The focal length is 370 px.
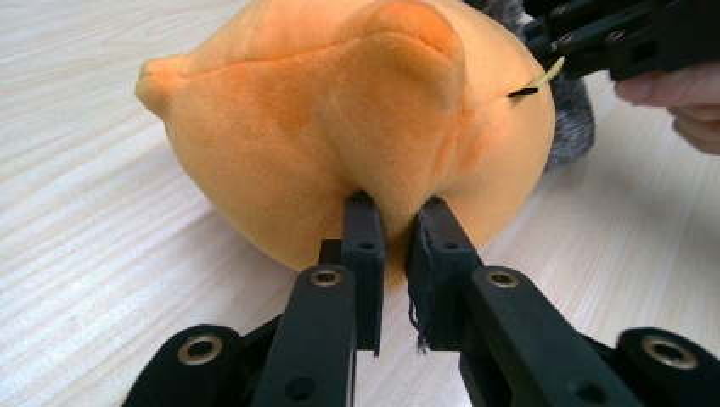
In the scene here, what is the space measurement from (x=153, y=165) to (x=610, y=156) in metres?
0.30

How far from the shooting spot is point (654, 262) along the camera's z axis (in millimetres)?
219

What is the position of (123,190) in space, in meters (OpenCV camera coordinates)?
(-0.108, -0.006, 0.167)

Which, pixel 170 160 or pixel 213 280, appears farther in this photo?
pixel 170 160

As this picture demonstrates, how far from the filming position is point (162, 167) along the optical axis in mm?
178

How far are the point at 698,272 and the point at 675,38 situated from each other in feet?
0.52

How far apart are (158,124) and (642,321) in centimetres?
27.5

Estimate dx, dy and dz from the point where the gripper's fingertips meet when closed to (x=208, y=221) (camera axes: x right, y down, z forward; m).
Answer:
(-0.079, 0.001, 0.054)

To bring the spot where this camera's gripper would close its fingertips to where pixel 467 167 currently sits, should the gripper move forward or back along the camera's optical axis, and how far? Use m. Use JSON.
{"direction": "back", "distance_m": 0.018}

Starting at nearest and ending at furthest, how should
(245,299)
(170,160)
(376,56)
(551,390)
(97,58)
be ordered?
(551,390), (376,56), (245,299), (170,160), (97,58)

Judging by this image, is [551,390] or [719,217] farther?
[719,217]

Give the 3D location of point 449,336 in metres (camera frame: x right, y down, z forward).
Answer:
(0.019, 0.029, 0.080)

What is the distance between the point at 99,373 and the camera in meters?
0.13

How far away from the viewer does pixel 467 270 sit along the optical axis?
0.07 meters

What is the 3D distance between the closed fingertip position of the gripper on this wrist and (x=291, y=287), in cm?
6.7

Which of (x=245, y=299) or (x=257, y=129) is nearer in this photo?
(x=257, y=129)

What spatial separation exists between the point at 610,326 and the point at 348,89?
0.622 feet

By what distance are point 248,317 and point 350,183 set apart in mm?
86

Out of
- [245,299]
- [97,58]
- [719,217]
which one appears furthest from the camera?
[719,217]

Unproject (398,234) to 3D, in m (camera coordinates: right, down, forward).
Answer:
(0.010, 0.008, 0.095)

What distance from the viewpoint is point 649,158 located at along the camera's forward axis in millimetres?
280

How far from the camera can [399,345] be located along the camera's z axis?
15.7 centimetres

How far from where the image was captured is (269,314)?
0.15 metres

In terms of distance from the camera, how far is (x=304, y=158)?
0.09m

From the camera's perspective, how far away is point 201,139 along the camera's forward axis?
0.10 m

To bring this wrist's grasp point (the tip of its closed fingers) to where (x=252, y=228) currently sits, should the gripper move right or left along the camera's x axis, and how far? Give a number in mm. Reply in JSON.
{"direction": "left", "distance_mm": 41}
